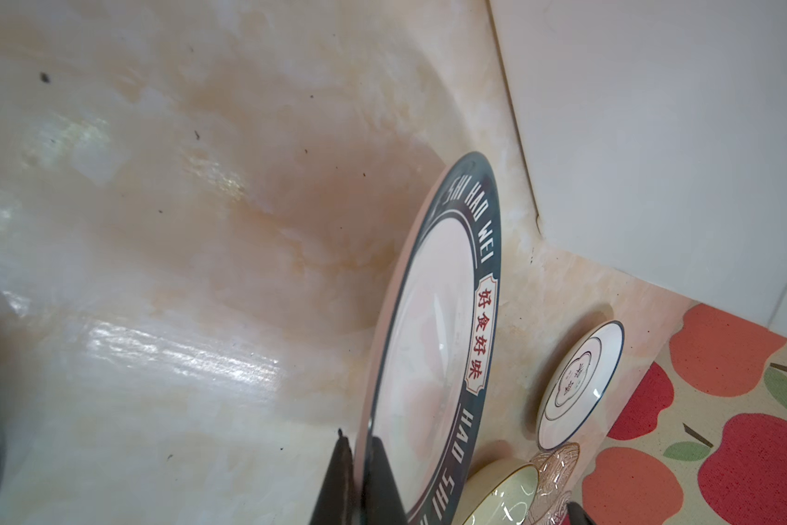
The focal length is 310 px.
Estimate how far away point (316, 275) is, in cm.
16.7
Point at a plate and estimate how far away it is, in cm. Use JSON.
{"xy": [582, 377], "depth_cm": 42.9}
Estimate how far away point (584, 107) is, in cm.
15.8
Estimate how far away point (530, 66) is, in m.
0.166
